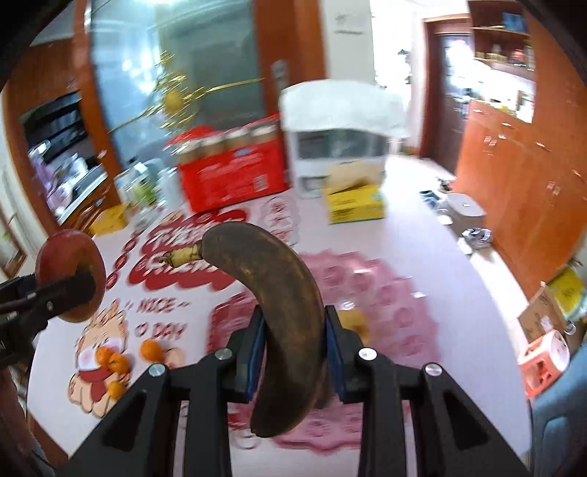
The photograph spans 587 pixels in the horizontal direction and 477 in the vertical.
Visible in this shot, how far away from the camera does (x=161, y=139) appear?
60.8 centimetres

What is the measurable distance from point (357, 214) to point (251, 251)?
0.405 meters

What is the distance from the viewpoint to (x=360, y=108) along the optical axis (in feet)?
1.337

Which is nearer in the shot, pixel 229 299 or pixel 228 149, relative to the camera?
pixel 229 299

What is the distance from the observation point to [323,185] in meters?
0.550

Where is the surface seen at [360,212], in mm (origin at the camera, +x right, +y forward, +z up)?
(148, 478, 88)

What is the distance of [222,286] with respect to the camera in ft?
1.313

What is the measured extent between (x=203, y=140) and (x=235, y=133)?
0.277 feet

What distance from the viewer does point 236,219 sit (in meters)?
0.554

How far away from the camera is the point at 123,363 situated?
26.0 centimetres

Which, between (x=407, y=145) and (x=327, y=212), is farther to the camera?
(x=407, y=145)

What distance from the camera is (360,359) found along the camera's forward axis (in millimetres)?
74

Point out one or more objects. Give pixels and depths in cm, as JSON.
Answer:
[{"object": "yellow tissue box", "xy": [354, 206], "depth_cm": 46.6}, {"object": "pink mat", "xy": [385, 294], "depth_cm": 30.3}]

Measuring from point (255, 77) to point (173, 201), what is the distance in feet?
1.530

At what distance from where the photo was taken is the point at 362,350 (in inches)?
3.08

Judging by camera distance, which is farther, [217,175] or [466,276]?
[217,175]

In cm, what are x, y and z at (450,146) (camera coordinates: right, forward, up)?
(197.9, 209.1, 134.7)

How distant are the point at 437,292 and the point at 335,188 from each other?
30.7 cm
